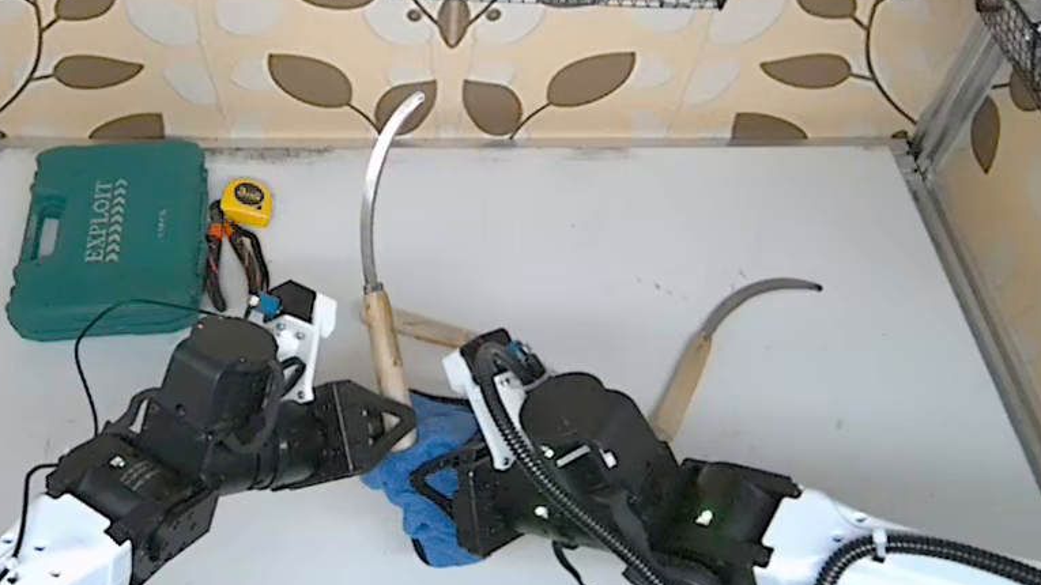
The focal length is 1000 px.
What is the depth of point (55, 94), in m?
1.210
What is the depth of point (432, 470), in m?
0.755
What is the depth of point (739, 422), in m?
0.984
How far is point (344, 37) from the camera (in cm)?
114.3
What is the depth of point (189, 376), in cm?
60.8
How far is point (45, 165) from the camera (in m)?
1.160
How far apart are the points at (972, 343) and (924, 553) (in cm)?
65.1
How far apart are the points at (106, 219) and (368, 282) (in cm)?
40.4
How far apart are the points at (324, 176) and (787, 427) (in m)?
0.591
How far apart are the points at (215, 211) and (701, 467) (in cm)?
66.9
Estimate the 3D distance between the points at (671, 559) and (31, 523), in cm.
36.2
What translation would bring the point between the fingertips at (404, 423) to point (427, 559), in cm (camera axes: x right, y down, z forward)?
1.9, 11.4, 2.3
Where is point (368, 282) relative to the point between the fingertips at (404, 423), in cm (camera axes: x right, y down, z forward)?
-2.9, -11.0, 3.3
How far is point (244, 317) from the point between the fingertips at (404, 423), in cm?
19.3
